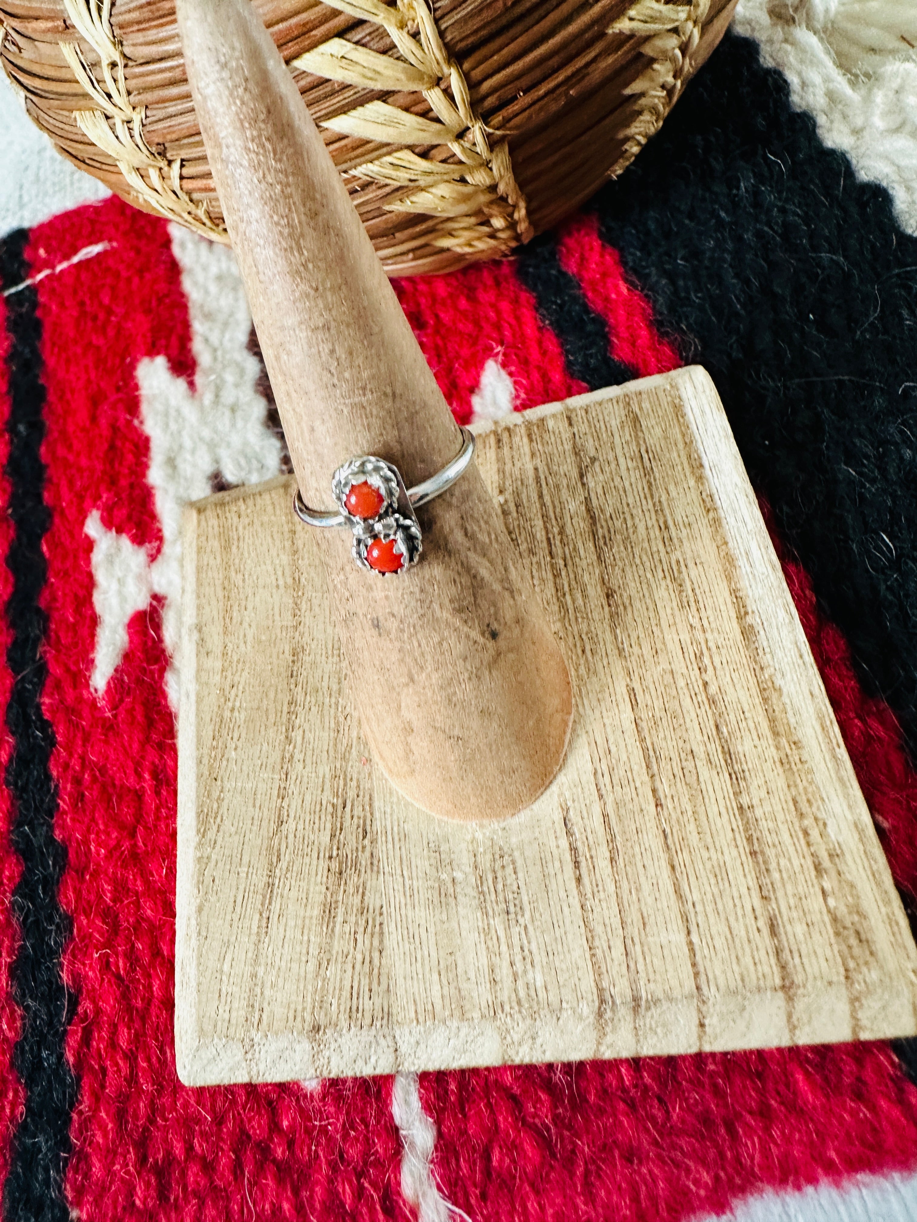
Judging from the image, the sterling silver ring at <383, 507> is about 2.0 centimeters long.
